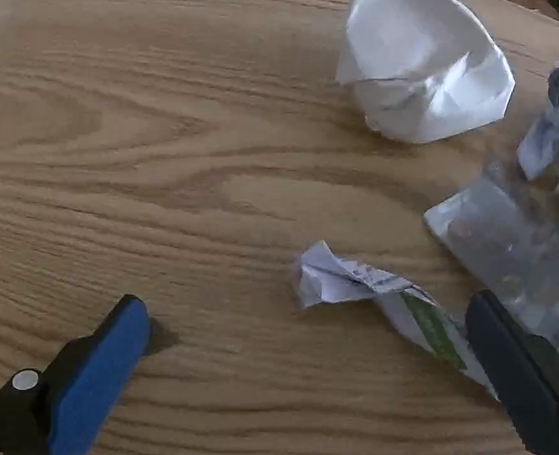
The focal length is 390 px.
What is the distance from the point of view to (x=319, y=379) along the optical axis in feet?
0.38

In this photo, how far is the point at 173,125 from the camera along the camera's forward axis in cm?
15.8

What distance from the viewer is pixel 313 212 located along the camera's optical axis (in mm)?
143

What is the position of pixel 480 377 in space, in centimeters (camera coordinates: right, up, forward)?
(6.7, -5.3, 11.4)

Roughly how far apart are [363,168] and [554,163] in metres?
0.10

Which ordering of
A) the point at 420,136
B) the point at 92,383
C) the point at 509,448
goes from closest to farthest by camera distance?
the point at 92,383 → the point at 509,448 → the point at 420,136

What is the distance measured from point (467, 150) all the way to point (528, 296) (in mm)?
74

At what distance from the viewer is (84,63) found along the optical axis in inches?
6.83

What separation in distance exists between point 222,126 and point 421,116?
3.16 inches

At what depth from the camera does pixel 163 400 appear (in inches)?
4.33

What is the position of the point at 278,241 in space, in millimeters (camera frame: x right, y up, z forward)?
(0, -5, 137)

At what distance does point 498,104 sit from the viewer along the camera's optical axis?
0.431 ft

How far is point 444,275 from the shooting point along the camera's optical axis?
13.4cm

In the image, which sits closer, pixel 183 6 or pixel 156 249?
pixel 156 249

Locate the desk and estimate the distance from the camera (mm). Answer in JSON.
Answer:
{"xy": [111, 105], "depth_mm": 161}

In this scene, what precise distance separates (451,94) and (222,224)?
95mm

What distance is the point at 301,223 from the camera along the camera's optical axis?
140mm

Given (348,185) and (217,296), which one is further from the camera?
(348,185)

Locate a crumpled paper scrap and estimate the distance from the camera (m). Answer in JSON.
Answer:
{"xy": [353, 277], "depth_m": 0.120}
